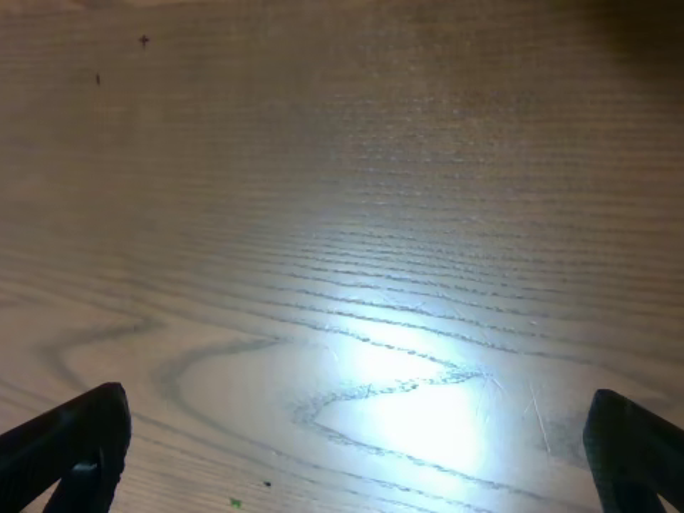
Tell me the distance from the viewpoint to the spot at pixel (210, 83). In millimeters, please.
Around 241 mm

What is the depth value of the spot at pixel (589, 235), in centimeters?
Around 20 cm

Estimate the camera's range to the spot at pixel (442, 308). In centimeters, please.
Around 23 cm

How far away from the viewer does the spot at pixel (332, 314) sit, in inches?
Around 10 in

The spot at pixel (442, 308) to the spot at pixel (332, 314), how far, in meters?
Around 0.06 m

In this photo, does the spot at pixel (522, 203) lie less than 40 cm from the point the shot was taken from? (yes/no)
Yes

